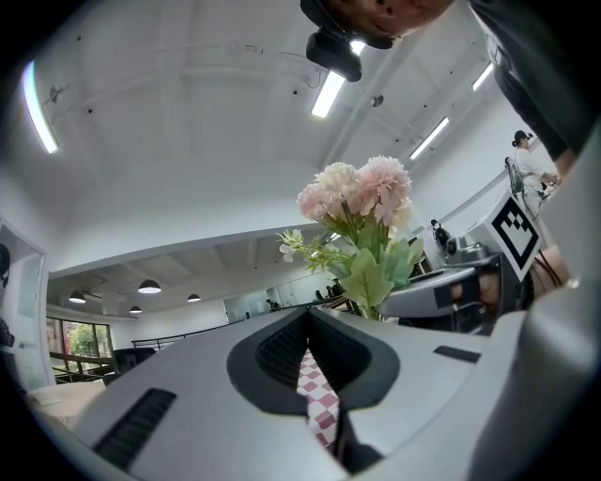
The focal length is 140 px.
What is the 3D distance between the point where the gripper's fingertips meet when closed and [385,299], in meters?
0.079

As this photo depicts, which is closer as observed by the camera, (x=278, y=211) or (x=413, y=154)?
(x=278, y=211)

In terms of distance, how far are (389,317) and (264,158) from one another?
8.629 ft

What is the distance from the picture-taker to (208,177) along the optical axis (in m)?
1.708

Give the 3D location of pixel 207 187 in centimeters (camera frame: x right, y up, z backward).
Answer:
(-127.2, 71.3, -165.7)

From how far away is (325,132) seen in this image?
201.8 centimetres

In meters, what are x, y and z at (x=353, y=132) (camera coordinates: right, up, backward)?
(0.897, 1.830, -2.005)

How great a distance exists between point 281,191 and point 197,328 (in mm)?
5311

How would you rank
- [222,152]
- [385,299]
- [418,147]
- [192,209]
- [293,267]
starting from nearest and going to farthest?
[385,299], [192,209], [222,152], [418,147], [293,267]

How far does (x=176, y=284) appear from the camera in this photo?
3.992 meters

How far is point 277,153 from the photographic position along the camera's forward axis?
2.170 m

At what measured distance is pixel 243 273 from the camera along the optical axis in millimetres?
5030

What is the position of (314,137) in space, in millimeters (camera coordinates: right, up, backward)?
(219, 1706, -2059)

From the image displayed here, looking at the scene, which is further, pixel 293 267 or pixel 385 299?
pixel 293 267

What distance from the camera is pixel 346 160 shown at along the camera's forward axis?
254.7 cm

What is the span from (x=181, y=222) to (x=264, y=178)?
1.299 meters

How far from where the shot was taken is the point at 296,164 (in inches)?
93.36

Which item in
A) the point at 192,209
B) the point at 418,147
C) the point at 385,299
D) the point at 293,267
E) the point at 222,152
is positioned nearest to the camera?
the point at 385,299

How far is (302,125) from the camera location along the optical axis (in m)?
1.816

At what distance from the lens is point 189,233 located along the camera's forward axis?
1.375 meters

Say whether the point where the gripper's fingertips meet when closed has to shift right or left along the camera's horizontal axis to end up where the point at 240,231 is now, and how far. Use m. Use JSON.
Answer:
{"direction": "left", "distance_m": 0.718}

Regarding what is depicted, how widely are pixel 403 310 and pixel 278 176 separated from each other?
7.714 ft

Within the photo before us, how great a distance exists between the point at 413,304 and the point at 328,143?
2803 mm

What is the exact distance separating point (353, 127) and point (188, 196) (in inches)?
108.32

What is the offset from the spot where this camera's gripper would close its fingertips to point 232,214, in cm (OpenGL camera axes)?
(-85.7, 36.7, -153.6)

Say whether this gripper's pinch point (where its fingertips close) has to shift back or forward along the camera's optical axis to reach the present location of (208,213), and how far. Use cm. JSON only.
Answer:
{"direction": "forward", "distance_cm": 143.5}

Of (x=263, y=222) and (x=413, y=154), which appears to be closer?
(x=263, y=222)
